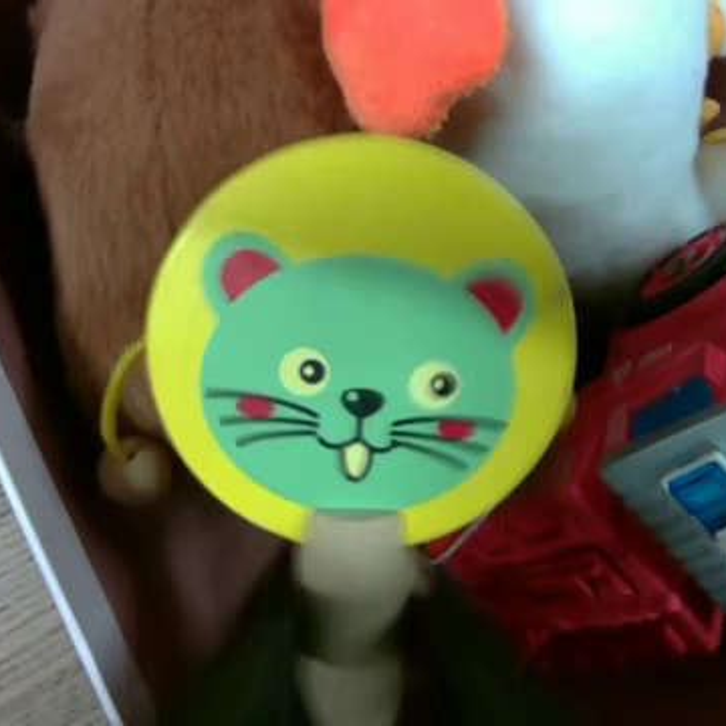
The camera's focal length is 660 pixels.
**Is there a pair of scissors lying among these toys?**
No, there isn't.

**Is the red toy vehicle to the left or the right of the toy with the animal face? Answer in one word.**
Right

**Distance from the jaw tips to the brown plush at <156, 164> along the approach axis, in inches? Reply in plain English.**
1.1 in or so.

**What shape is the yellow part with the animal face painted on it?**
A round disc

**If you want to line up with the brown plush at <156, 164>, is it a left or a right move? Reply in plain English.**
Left, no doubt.

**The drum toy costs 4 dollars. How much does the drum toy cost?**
The drum toy costs 4 dollars.

